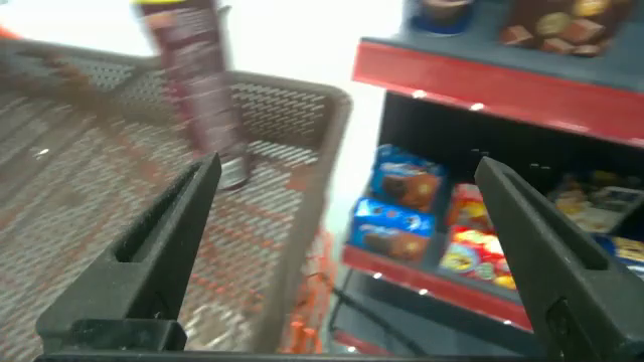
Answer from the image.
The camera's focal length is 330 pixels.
Which is nearer in depth, the can at <196, 91> or pixel <259, 195>?
can at <196, 91>
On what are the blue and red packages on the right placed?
A dark shelf with a red front edge.
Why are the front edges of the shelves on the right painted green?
They are not green; they are red.
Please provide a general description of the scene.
A brown perforated basket stands on the left, with a tall, dark reddish cylindrical container in or above it. On the right, dark shelves with red edges hold colorful packaged goods, including blue and red packages. Two dark gripper fingers extend into view from the bottom of the image.
the depth at pixel <355, 301>? Answer in inches. Digits only.
38.1
